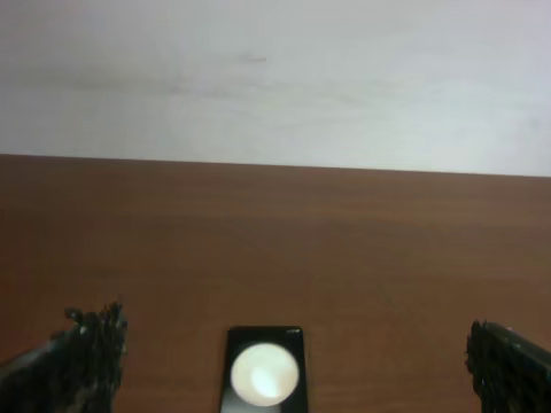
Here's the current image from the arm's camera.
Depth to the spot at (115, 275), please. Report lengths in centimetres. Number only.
42.2
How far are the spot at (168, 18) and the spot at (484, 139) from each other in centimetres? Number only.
52.1
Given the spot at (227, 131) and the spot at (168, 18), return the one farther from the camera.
spot at (227, 131)
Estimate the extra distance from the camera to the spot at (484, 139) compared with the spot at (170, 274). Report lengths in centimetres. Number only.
16.8
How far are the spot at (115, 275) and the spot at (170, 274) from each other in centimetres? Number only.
5.9
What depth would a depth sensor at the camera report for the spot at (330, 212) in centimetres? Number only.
52.7
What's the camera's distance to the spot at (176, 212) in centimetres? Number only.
52.3
